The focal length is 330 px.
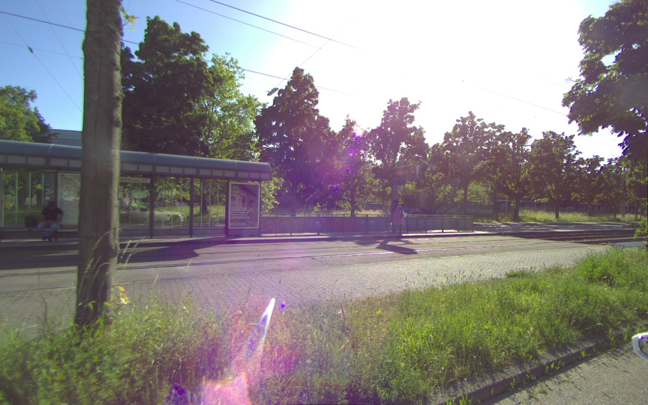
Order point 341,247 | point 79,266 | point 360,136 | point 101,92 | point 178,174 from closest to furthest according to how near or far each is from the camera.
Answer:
point 101,92, point 79,266, point 341,247, point 178,174, point 360,136

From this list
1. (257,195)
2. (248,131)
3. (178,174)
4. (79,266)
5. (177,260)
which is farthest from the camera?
(248,131)

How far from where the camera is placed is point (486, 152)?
3903cm

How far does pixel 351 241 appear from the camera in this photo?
1300 centimetres

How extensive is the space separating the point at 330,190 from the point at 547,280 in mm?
33776

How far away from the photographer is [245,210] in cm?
1404

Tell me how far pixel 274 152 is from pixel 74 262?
20306 mm

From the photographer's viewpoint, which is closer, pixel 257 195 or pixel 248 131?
pixel 257 195

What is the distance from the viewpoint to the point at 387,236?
15.2 m

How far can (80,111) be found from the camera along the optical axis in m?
2.32

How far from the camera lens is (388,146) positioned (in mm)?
33315

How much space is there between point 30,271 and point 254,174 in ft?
24.3

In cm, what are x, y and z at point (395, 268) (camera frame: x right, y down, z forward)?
(147, 129, 707)

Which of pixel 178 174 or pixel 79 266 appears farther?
pixel 178 174

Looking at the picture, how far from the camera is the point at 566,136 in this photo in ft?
176

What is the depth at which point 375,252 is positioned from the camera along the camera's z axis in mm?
10192

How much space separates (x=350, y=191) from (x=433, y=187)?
14.6m

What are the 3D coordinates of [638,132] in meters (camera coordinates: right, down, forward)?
(7.59, -1.69, 8.09)

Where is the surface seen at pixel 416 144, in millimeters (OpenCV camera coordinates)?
(9254, -5985, 34247)

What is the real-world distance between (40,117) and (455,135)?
144 ft

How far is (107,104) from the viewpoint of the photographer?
2394 millimetres

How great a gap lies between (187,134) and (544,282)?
22.7m

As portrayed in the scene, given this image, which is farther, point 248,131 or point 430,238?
point 248,131
